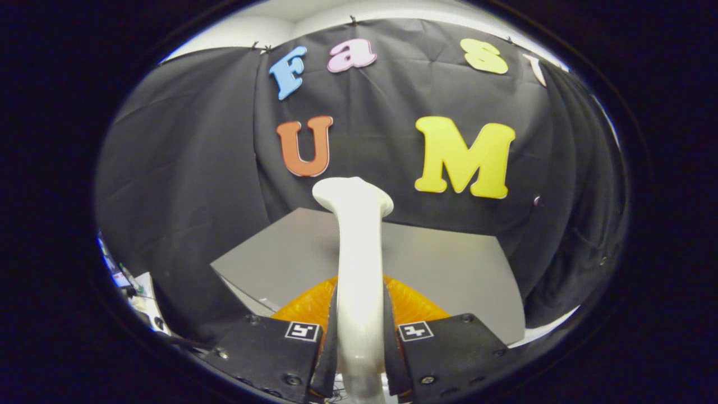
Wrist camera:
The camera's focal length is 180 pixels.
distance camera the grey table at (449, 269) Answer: Close to 27.5 cm.
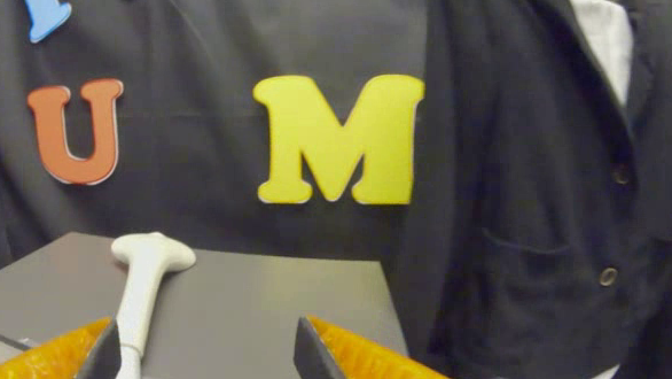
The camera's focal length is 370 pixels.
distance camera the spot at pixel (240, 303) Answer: Close to 41.3 cm.
